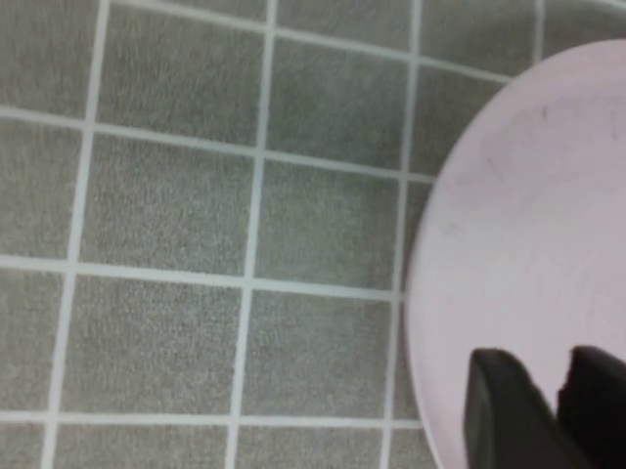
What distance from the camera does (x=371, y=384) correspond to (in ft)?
0.639

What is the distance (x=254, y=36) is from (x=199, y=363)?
0.355 feet

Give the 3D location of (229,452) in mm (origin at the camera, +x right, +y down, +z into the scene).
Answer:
(-24, 64, 180)

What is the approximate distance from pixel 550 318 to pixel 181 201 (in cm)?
13.7

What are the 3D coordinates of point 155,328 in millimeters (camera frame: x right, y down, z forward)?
(-46, 26, 178)

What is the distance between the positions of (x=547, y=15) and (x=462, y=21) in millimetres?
37

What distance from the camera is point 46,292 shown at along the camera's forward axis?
171 millimetres

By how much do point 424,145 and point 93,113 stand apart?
0.111m

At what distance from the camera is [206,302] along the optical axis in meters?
0.183

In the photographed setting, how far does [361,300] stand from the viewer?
0.647 ft

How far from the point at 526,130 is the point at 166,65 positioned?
0.430 feet

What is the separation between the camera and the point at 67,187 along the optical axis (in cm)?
17.6

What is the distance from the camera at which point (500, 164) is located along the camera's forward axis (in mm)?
217

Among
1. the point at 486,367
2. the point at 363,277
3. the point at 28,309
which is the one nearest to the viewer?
the point at 486,367

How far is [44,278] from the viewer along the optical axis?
171 millimetres

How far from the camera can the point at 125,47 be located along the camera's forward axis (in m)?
0.185

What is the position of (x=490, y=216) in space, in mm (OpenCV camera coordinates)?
(65, -9, 213)

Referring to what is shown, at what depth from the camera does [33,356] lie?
16.8 cm

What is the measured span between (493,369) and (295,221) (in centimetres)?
10.5

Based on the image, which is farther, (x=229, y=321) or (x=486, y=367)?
(x=229, y=321)

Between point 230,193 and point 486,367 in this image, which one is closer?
point 486,367

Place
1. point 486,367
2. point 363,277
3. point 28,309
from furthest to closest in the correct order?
point 363,277 → point 28,309 → point 486,367

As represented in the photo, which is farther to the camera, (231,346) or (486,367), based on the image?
(231,346)
